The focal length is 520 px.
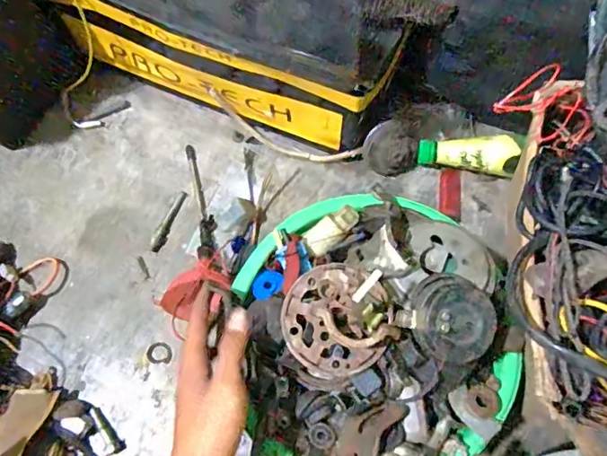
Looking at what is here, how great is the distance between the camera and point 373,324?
0.42 m

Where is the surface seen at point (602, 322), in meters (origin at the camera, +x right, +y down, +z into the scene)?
(0.215, 0.068, 0.373)

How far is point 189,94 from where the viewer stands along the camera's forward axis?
0.68 metres

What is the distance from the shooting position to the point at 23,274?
61.4 cm

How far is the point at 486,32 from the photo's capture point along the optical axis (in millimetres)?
532

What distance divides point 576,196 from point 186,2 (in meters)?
0.38

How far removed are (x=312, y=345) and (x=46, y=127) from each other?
483 mm

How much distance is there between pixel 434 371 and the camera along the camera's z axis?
41.6cm

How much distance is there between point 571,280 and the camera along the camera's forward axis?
1.223 feet

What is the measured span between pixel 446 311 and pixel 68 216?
0.47 meters

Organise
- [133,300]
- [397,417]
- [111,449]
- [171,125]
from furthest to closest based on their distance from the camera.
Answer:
[171,125], [133,300], [111,449], [397,417]

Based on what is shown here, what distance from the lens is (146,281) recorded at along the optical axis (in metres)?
0.62

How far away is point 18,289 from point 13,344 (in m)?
0.06

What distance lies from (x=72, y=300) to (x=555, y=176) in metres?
0.52

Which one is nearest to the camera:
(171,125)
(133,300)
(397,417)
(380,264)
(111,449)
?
(397,417)

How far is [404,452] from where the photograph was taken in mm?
420

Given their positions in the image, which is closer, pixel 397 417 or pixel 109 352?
pixel 397 417

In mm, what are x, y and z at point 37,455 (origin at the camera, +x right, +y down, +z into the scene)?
(-270, 231, 526)

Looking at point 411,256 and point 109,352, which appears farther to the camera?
point 109,352

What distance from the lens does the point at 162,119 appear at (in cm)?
68.5

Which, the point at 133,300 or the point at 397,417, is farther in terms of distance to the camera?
the point at 133,300

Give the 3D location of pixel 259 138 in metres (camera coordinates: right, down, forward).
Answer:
(-0.057, -0.117, 0.678)

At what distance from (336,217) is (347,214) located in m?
0.01
